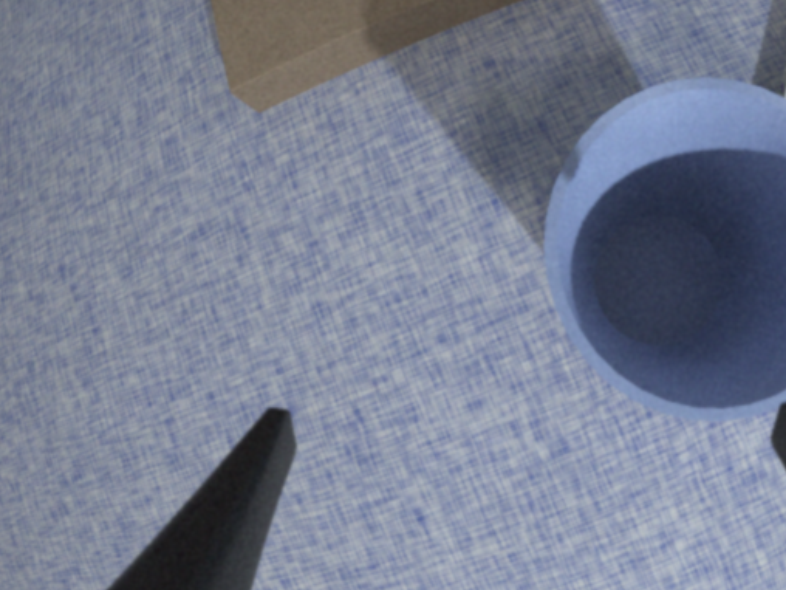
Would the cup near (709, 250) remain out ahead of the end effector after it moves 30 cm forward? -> nope
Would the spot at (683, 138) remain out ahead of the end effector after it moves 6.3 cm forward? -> yep
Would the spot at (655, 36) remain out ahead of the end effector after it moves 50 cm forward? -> nope
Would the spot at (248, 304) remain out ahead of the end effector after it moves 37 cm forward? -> nope
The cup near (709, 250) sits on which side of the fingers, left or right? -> right
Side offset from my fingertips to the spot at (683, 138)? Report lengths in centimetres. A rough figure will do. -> right 5 cm
